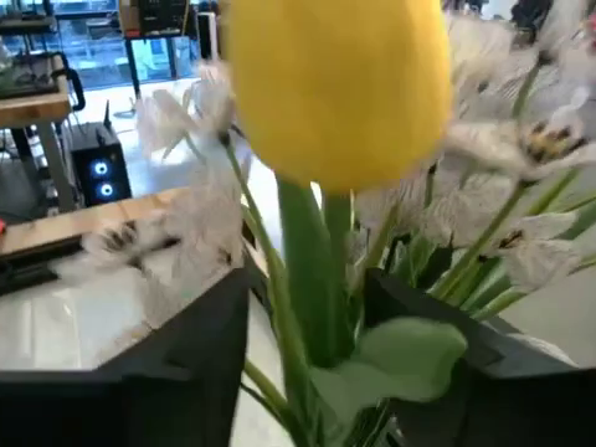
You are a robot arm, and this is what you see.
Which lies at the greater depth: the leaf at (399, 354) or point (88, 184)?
point (88, 184)

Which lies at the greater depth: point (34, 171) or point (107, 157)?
point (34, 171)

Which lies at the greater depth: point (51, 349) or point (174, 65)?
point (174, 65)

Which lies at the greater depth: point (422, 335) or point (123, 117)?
point (123, 117)

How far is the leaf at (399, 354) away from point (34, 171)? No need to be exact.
roughly 9 feet

